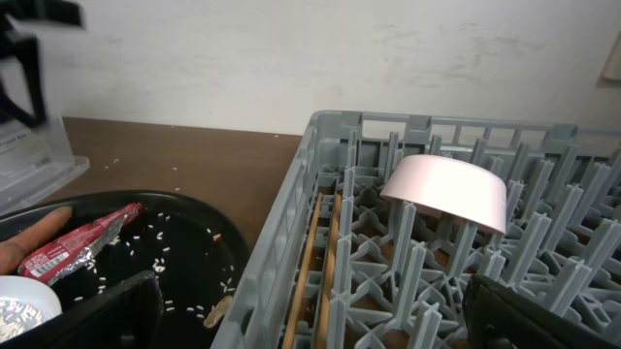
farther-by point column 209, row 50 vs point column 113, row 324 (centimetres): 52.6
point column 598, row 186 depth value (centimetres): 34.8
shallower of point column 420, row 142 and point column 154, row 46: point column 420, row 142
